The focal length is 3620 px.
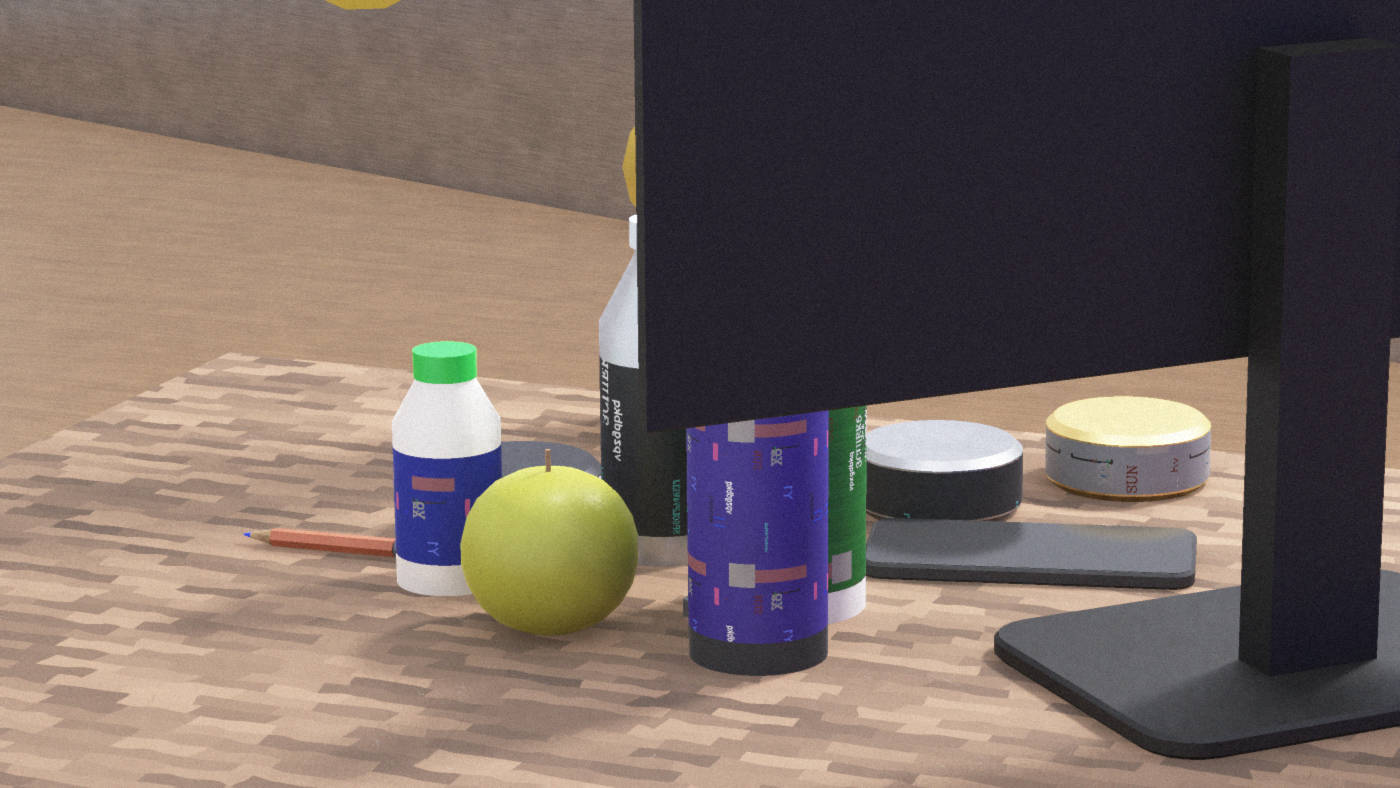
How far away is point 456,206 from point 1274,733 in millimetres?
4173

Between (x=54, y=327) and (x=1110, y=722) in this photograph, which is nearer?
(x=1110, y=722)

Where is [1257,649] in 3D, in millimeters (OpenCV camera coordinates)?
(241, 111, 1565)

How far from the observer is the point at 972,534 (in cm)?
176.7

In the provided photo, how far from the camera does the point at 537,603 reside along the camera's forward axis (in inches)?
63.68

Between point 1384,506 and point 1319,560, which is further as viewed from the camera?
point 1384,506

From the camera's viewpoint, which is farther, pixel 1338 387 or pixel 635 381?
pixel 635 381

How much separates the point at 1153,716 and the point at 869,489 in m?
0.332

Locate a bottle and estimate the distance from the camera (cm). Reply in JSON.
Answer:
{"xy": [441, 465], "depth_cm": 169.1}

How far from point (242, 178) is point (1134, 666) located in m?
4.377

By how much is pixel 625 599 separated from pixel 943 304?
0.291 meters

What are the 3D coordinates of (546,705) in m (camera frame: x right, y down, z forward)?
(-0.066, 0.134, 1.561)

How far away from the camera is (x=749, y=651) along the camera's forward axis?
159.2 cm

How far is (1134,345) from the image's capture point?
152.2 cm

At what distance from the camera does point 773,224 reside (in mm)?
1439

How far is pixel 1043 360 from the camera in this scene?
150.6 cm

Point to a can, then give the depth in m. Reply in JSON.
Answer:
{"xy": [1128, 449], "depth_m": 1.835}

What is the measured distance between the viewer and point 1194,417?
1.870 m

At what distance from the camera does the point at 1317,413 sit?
5.041ft
